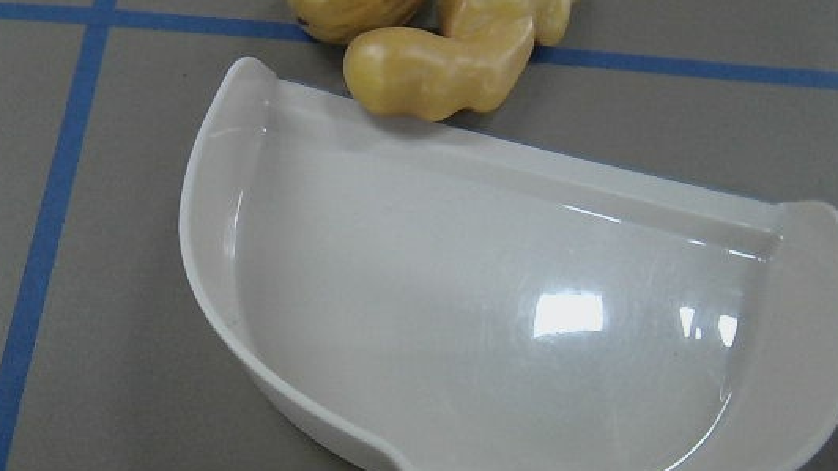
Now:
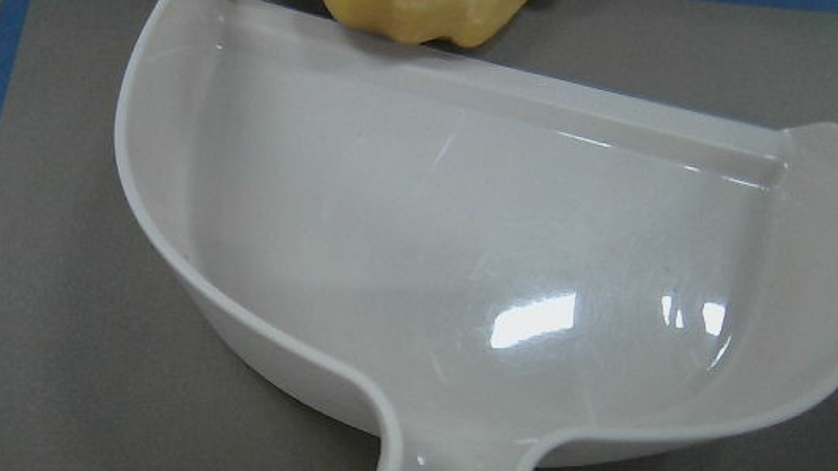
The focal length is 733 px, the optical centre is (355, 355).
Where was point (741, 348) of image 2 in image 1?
[736, 412]
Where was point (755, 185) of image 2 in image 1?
[752, 256]
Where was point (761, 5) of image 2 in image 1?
[763, 83]
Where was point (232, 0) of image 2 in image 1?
[275, 85]
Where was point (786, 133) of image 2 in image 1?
[782, 207]
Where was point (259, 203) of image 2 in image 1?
[299, 273]
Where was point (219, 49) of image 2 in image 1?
[265, 130]
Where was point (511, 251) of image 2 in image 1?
[525, 317]
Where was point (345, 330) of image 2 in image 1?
[375, 389]
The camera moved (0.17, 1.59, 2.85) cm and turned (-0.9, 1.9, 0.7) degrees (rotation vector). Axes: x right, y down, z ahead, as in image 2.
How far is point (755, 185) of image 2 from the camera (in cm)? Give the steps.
Same point in image 1: (752, 256)
Lens distortion: small
With the camera's turn undone = (752, 256) rotated by (0.9, -1.9, -0.7) degrees = (721, 241)
Shift in y = 241 - 185 = 56 px
Pixels from centre = 241 - 355 = -114 px
Depth = (focal length * move down - pixels from centre * move ahead) / shift = (733 * 1.59 - (-114) * 2.85) / 56 = (1165.47 - (-324.9)) / 56 = 1490.37 / 56 = 26.6 cm
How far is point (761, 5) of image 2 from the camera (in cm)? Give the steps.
Same point in image 1: (763, 83)
Lens distortion: small
With the camera's turn undone = (763, 83) rotated by (0.9, -1.9, -0.7) degrees = (731, 70)
Shift in y = 70 - 5 = 65 px
Pixels from centre = 70 - 355 = -285 px
Depth = (focal length * move down - pixels from centre * move ahead) / shift = (733 * 1.59 - (-285) * 2.85) / 65 = (1165.47 - (-812.25)) / 65 = 1977.72 / 65 = 30.4 cm
